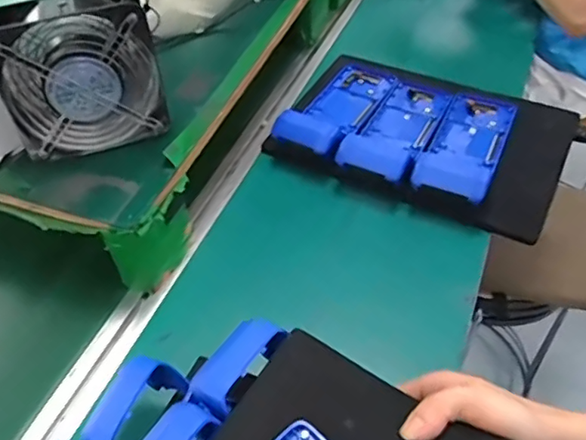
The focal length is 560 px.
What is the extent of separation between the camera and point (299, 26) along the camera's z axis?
87.1 cm

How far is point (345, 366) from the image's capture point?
43.4 centimetres

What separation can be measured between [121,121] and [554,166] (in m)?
0.515

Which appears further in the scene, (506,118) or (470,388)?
(506,118)

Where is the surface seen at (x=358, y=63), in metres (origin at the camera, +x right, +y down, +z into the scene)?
(0.101, -0.242, 0.870)

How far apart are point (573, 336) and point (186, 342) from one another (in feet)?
3.832

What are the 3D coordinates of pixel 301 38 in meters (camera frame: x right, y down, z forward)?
(0.014, -0.288, 0.889)

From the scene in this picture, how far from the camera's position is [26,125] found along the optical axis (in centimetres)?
54.4

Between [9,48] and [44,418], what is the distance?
1.119 ft

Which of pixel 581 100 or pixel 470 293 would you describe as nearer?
pixel 470 293

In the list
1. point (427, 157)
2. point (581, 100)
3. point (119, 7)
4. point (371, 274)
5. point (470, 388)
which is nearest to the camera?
point (470, 388)

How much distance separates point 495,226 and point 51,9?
1.648ft

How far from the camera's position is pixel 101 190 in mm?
552

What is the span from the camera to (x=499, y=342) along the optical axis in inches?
54.60

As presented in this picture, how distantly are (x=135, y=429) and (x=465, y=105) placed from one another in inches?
23.01

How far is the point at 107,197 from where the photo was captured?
21.45 inches

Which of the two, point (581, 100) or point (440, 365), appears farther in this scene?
point (581, 100)

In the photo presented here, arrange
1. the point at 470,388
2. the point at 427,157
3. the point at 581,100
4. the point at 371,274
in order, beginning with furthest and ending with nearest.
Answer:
the point at 581,100
the point at 371,274
the point at 427,157
the point at 470,388

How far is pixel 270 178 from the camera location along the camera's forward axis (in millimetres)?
707

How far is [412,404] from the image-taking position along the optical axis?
1.357 ft

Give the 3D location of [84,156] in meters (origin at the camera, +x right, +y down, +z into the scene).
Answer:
(-0.224, -0.068, 0.590)

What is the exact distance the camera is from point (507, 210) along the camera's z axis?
64.0 centimetres

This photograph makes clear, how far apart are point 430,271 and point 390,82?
0.294 meters
